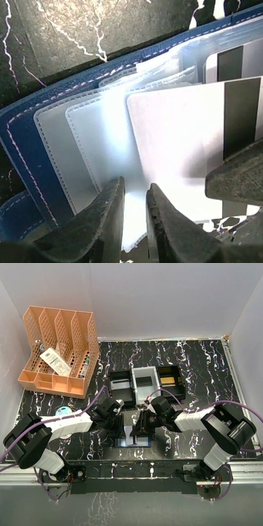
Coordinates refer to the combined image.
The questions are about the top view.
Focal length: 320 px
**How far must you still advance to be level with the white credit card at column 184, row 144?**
0.3 inches in the pointing direction.

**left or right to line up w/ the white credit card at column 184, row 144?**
Right.

